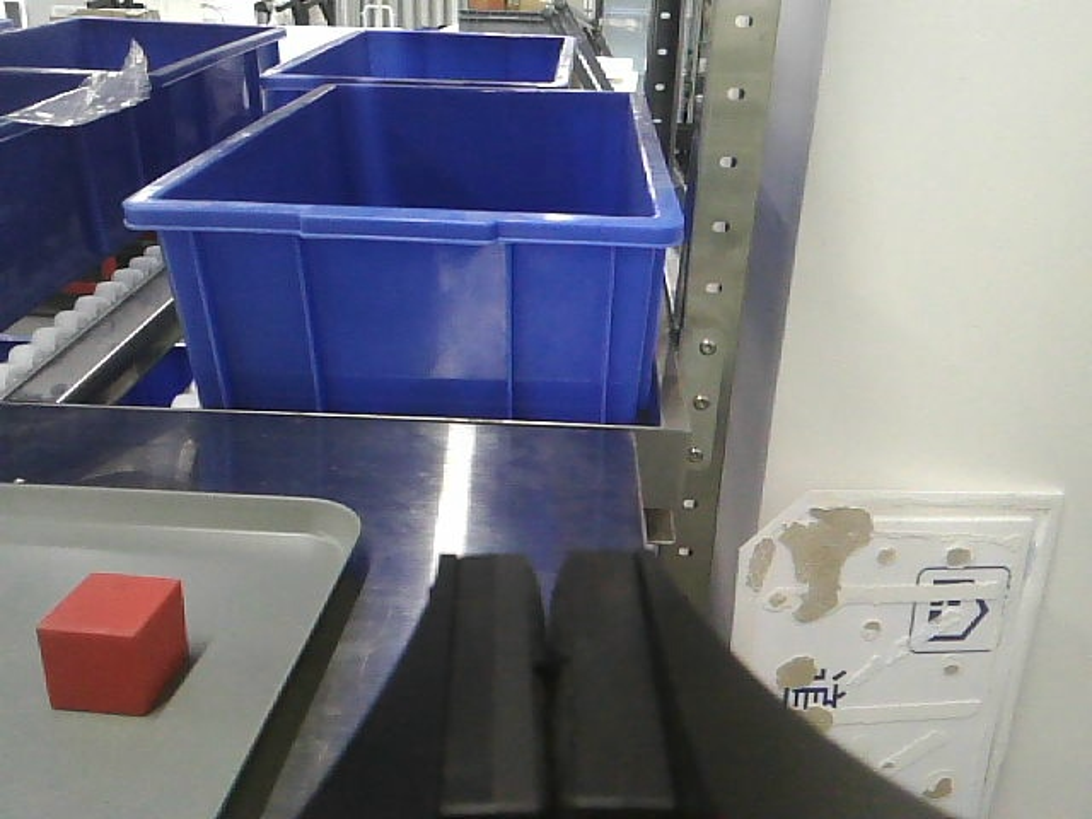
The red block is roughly 5.2 centimeters across.
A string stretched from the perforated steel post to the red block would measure 51.6 centimeters.
